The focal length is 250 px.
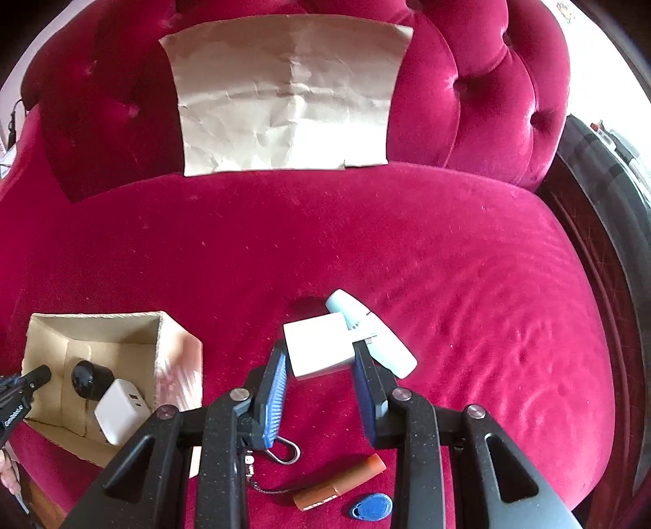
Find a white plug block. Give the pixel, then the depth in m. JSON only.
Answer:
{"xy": [315, 346], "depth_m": 0.112}

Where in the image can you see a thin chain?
[285,452]

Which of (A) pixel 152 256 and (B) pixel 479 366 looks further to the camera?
(A) pixel 152 256

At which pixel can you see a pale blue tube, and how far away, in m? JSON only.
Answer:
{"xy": [391, 354], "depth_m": 0.186}

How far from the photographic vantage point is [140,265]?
239 mm

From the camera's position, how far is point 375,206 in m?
0.285

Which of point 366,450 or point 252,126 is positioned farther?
point 252,126

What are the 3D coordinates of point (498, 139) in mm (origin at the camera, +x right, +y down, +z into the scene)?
(307, -255, 304)

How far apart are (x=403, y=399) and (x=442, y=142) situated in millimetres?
405

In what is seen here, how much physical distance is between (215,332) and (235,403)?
153mm

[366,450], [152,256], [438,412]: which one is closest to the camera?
[438,412]

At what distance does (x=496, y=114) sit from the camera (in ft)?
0.892

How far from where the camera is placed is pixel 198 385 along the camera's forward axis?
0.178 metres

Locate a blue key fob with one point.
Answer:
(372, 507)

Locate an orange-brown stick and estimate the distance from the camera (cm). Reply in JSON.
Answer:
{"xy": [340, 482], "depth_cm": 14.4}

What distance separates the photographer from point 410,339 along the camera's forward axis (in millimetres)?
210

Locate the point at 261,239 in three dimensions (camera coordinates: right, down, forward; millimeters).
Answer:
(-65, -48, 257)

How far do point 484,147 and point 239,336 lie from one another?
467 millimetres

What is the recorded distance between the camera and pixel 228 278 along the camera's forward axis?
0.234m

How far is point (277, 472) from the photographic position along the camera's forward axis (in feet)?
0.507

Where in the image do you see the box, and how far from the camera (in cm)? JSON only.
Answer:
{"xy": [179, 366], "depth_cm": 15.2}

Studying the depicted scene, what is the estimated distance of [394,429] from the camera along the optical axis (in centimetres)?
6.5

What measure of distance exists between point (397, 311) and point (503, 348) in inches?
5.00
